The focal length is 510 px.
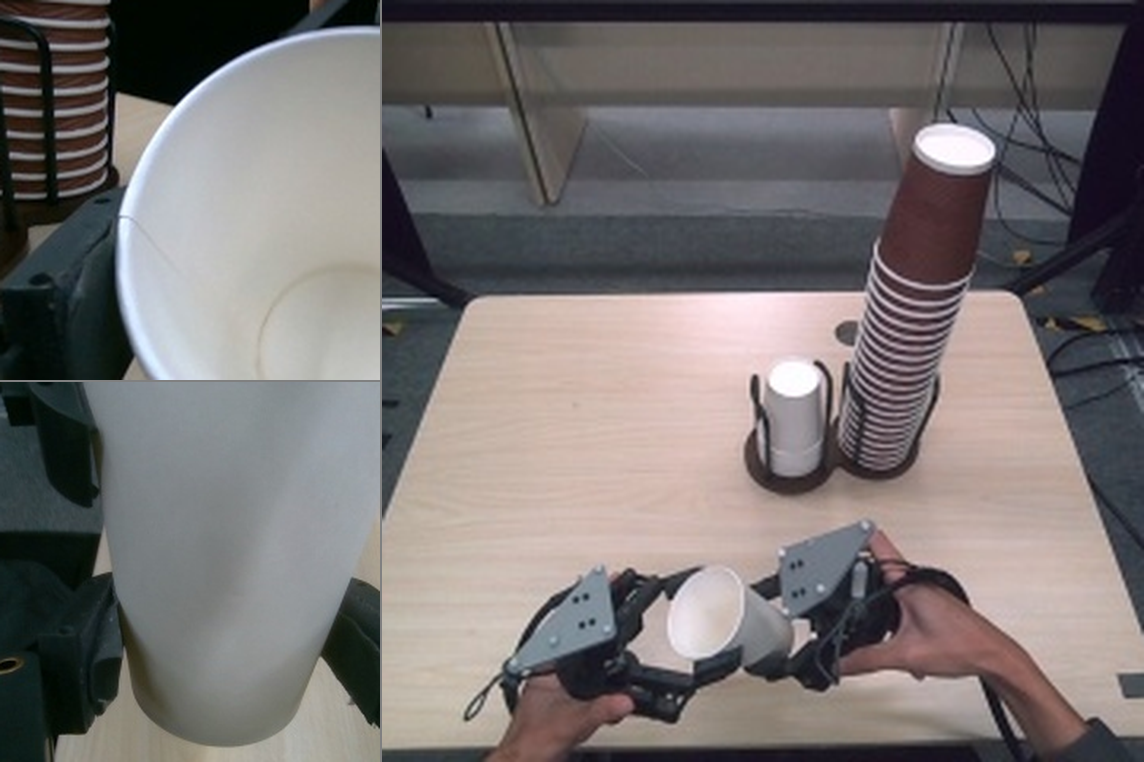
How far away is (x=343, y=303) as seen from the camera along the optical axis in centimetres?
12.9

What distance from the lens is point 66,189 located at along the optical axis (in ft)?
1.188

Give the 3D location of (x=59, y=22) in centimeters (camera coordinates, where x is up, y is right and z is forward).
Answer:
(9.9, -7.4, 31.9)

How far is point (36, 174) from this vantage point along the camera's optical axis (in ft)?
1.150

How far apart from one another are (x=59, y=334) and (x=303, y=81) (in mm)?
57

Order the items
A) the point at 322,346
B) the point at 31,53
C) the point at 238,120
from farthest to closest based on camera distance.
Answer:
the point at 31,53, the point at 322,346, the point at 238,120

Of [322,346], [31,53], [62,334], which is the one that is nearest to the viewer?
[62,334]

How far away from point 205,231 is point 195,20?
0.835 meters

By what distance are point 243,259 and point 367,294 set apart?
0.039 meters

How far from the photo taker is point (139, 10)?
924 millimetres

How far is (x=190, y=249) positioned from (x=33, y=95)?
26.0 centimetres

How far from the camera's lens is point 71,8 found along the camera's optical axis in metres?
0.321

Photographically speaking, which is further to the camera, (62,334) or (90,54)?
(90,54)

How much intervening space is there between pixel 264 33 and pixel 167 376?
81.4 centimetres

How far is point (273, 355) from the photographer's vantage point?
0.129 meters

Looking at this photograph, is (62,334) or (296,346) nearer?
(62,334)

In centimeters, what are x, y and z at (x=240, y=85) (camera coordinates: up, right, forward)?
(1.9, 0.9, 9.0)

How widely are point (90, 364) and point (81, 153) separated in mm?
290

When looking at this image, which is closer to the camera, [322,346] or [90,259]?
[90,259]

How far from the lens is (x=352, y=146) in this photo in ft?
0.336

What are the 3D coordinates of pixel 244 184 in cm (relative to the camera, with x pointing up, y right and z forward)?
(0.1, 1.1, 10.2)

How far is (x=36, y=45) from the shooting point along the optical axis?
0.316 meters

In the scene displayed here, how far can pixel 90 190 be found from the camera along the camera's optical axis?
0.375 m
